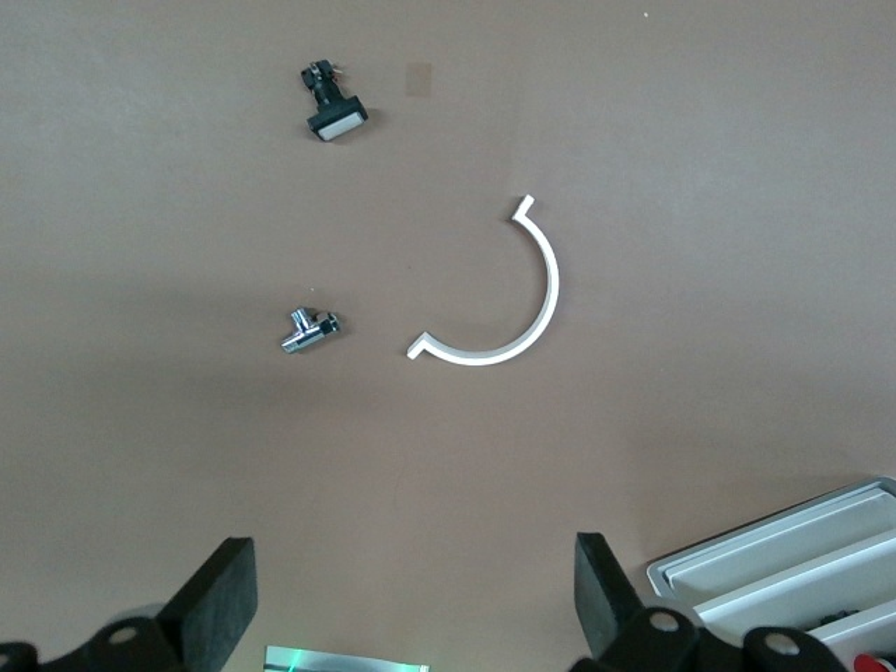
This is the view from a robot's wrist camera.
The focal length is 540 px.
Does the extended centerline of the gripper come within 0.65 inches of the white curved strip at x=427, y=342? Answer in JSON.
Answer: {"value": false}
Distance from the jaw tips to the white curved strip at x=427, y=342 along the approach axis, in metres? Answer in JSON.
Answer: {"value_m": 0.38}
